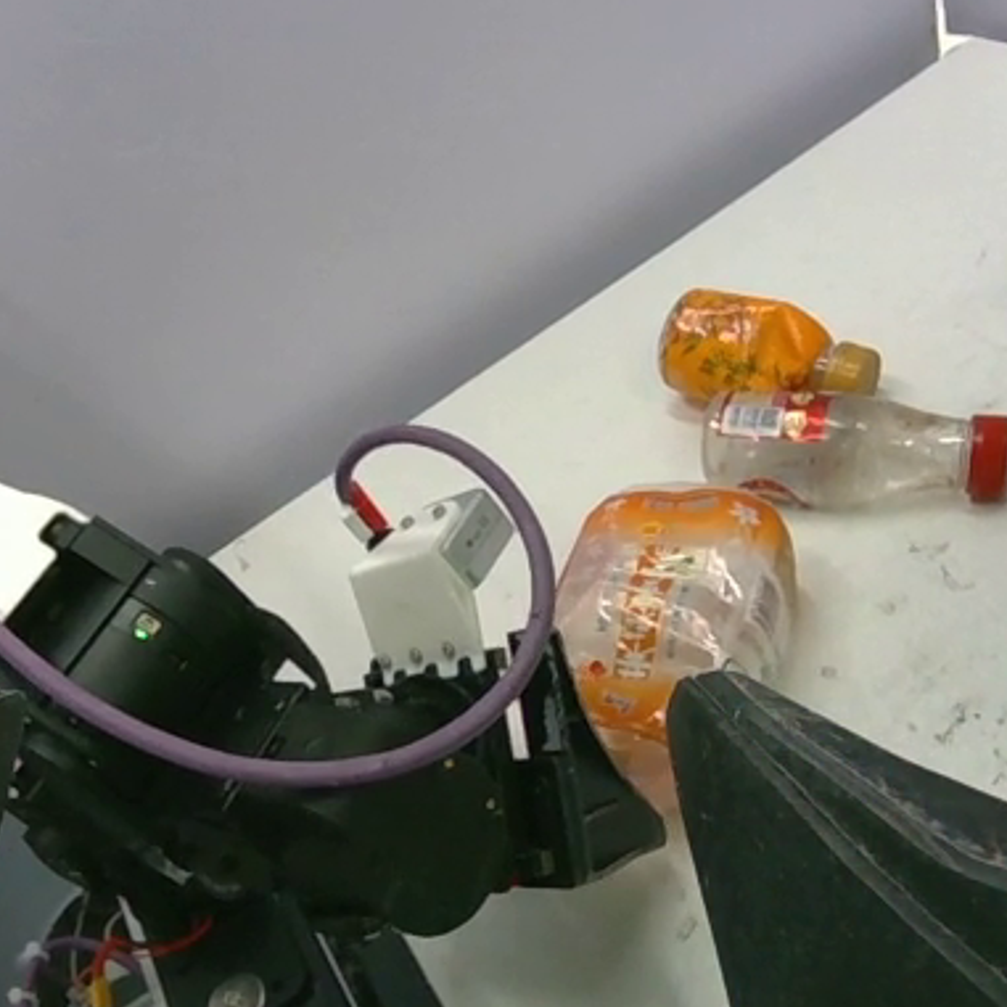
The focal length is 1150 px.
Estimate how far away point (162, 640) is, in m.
0.360
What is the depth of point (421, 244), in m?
0.801
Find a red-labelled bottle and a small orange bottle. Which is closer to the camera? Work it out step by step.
Red-labelled bottle: pixel (818, 450), depth ≈ 59.1 cm
Small orange bottle: pixel (738, 339), depth ≈ 65.6 cm
Compare the depths: 59.1 < 65.6
Answer: red-labelled bottle
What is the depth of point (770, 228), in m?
0.802
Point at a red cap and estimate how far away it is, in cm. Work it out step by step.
Pixel: (989, 429)
Edge pixels: (986, 501), (994, 415)
Size in pixels = √((994 - 986)² + (501 - 415)²) = 86 px
Actual size ≈ 4.3 cm
Depth = focal length × actual size / size in pixels = 1150 × 4.3 / 86 = 57.5 cm
